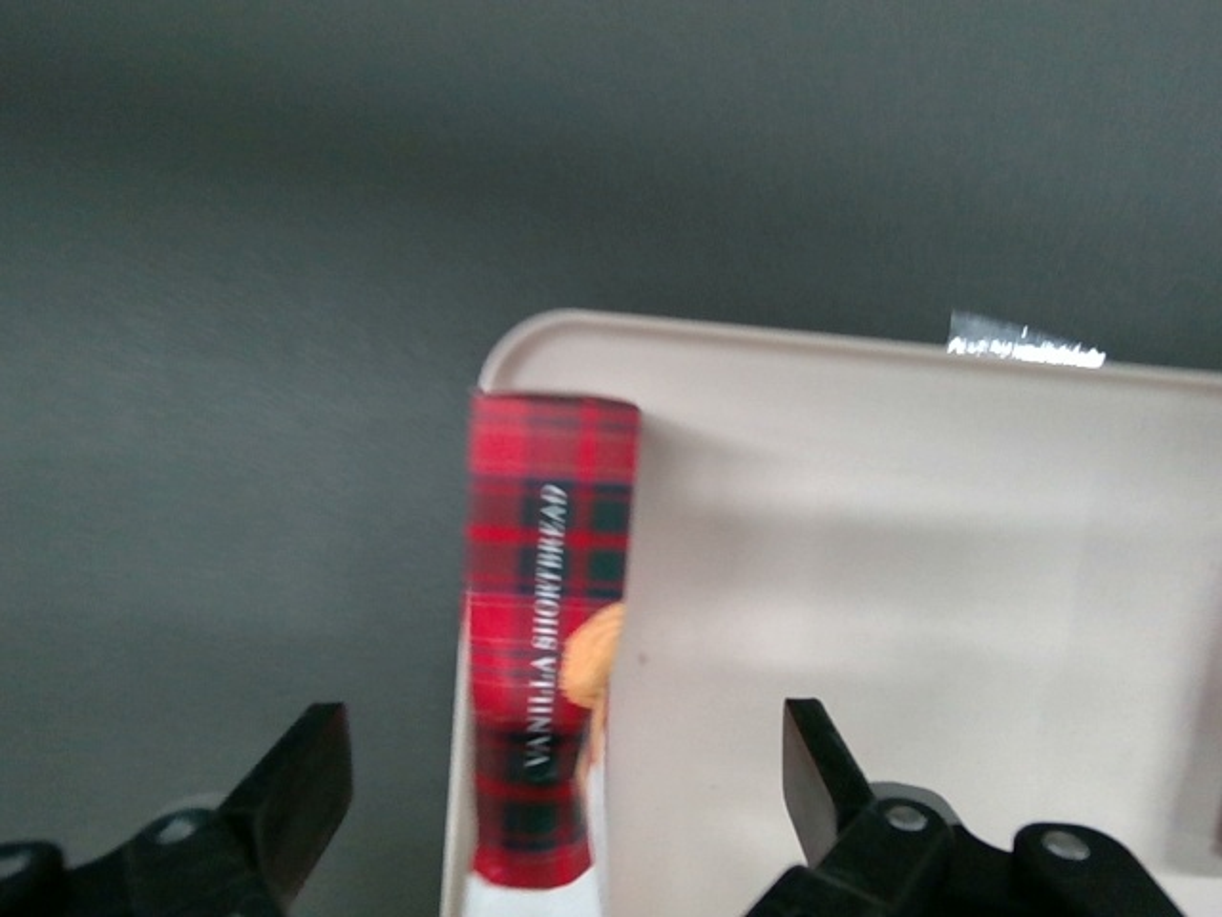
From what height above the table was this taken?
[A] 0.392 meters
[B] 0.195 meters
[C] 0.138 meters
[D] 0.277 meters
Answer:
D
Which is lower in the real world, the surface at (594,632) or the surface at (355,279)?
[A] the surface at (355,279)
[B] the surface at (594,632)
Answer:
A
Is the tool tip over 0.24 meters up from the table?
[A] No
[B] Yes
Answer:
A
